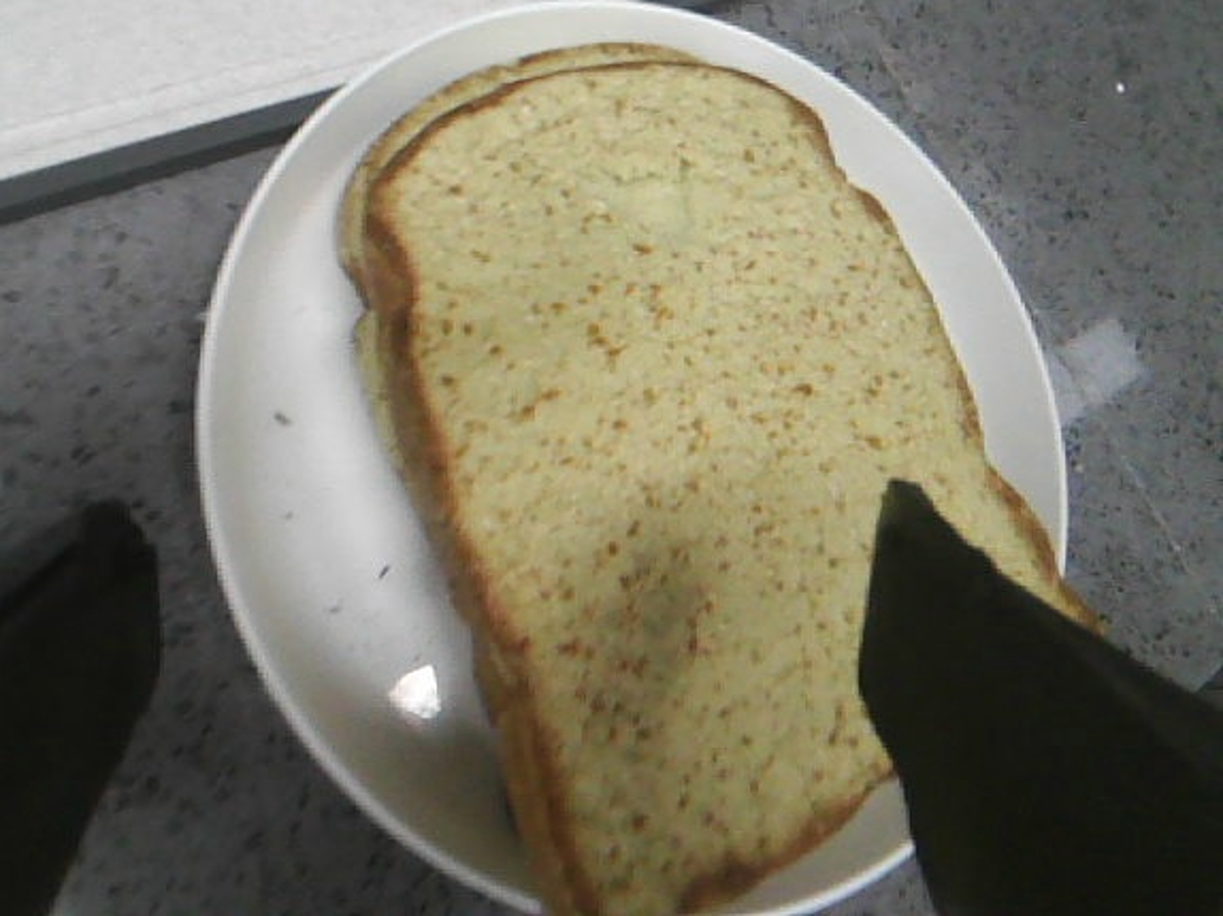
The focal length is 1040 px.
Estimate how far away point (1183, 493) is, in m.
0.27
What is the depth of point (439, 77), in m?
0.21
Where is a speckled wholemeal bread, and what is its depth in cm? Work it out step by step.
Position in the image: (670, 448)
Edge pixels: (478, 78), (847, 817)
Apparent size = √((847 − 478)² + (817 − 78)²) = 826 px
Actual size ≈ 14.6 cm
Distance = focal length × actual size ÷ apparent size = 1040 × 14.6 ÷ 826 = 18.4 cm
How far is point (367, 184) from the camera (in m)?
0.19
